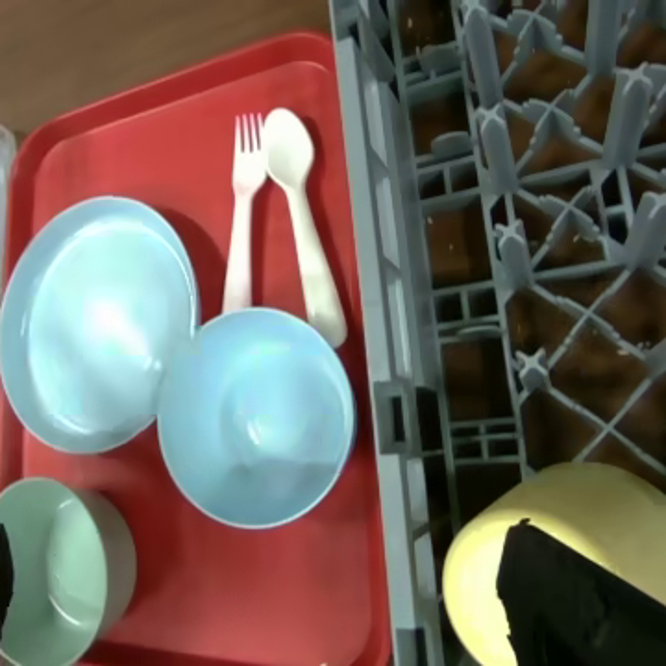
<question>Would the hand remain short of the rack at (557, 185) following a 32 cm forward move along its axis? Return a boolean.</question>
<answer>False</answer>
<question>Would the hand remain short of the cup at (631, 526) following a 3 cm forward move along its axis? Return a boolean.</question>
<answer>True</answer>
<question>What lateral and vertical jog brings the TCP onto the line toward the rack at (557, 185), in centimetres?</question>
<answer>15.7 cm right, 1.1 cm up.</answer>
<question>side-to-side offset of the cup at (631, 526) from fingertips
(in centimetres)</question>
<answer>11.7 cm right.</answer>
